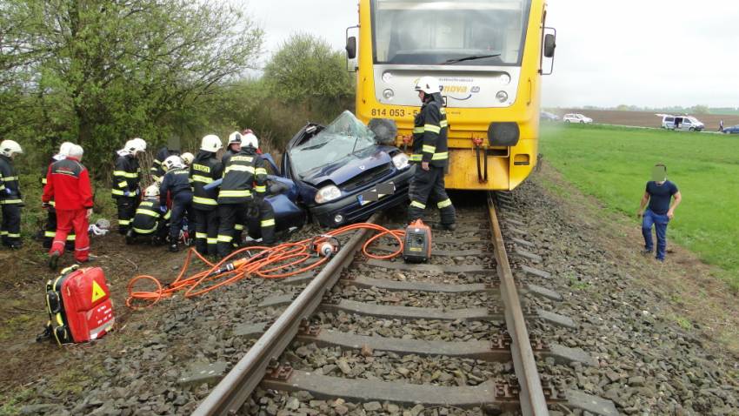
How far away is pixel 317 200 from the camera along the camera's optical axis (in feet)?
23.9

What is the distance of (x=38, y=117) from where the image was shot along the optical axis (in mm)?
9758

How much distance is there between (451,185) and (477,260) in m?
2.68

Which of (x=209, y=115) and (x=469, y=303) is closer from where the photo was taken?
(x=469, y=303)

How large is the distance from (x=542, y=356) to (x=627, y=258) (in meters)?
5.90

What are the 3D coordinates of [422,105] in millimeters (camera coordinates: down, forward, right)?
(-1386, 7480, 714)

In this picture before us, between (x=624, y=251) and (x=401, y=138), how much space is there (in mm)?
4435

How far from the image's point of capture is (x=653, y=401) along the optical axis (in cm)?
334

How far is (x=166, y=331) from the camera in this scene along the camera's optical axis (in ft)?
14.6

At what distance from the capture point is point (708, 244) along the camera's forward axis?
1176 cm

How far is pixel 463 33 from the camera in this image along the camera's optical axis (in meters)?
8.16

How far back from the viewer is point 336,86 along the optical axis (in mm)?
26844

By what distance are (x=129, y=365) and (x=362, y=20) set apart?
6.14 m

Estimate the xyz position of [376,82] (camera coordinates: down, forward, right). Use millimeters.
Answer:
(-1887, 8281, 111)

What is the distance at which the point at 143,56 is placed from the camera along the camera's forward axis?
39.3ft

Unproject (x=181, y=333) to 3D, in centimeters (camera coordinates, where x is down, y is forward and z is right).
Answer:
(99, 434, -148)

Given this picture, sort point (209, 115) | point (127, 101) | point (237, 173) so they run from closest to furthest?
point (237, 173)
point (127, 101)
point (209, 115)

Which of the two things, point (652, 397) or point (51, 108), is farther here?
point (51, 108)

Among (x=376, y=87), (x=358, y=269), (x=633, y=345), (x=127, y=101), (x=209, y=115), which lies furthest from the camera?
(x=209, y=115)

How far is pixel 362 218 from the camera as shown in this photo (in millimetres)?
7465

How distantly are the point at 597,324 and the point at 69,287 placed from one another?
4299 mm

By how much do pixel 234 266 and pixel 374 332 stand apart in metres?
2.45

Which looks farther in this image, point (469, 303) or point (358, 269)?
point (358, 269)
